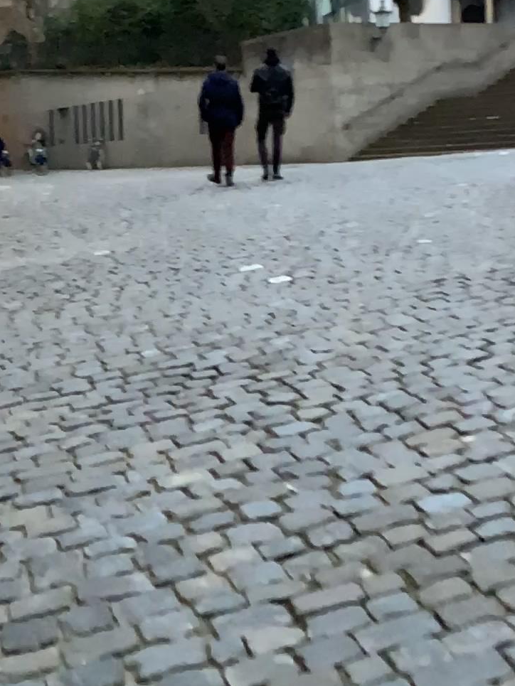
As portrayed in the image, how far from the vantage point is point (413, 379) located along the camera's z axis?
14.5ft

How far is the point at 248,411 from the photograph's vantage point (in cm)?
429

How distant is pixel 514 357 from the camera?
4507 millimetres

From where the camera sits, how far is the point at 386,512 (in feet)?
10.7

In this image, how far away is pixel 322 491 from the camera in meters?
3.46

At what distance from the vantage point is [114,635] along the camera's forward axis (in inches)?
109

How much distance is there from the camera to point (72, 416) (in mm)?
4517

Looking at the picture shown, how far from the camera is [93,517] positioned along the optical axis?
3.48 meters
